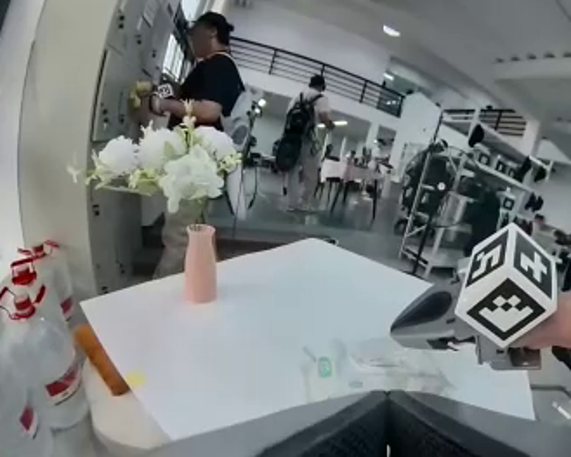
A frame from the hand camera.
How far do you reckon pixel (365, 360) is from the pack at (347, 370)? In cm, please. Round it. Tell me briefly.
About 4 cm.
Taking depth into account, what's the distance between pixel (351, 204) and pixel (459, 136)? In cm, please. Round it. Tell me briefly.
I'd say 209 cm.
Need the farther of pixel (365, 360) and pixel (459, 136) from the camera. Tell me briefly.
Pixel (459, 136) is the farther one.
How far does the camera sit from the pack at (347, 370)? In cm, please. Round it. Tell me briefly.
Maybe 31 cm.
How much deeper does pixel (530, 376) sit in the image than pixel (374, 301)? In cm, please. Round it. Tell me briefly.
55 cm.
